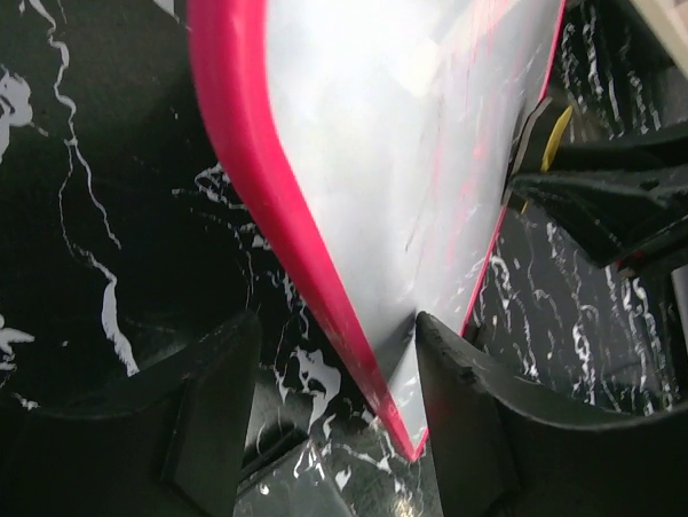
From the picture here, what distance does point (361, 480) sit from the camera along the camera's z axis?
0.265 metres

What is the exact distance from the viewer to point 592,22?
1.743ft

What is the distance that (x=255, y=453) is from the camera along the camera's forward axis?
22.6cm

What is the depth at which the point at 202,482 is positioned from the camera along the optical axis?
9.0 cm

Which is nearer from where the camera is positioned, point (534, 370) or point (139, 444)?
point (139, 444)

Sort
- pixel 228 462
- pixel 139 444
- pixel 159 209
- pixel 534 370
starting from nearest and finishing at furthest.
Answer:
pixel 139 444 < pixel 228 462 < pixel 159 209 < pixel 534 370

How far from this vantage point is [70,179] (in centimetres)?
18.8

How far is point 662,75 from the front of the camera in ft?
2.189

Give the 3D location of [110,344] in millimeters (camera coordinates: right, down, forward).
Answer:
(-101, 37, 191)

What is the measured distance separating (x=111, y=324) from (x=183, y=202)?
0.214ft

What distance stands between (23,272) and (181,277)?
0.062m

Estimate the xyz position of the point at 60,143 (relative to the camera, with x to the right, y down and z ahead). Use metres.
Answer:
(-0.119, -0.048, 0.187)

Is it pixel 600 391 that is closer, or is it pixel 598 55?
pixel 600 391

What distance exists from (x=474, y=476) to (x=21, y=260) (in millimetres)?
182

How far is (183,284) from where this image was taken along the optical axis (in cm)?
21.2

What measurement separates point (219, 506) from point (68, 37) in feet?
0.653

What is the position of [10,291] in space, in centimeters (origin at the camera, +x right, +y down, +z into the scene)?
(-13.0, 1.3, 17.2)

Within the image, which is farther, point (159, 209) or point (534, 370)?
point (534, 370)

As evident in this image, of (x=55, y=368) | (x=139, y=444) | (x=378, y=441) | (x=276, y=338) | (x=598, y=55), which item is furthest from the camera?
(x=598, y=55)

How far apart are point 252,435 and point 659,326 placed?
1.900 feet

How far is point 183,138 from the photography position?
0.219 metres

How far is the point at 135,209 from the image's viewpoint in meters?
0.202

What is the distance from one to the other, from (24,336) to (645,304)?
631 mm
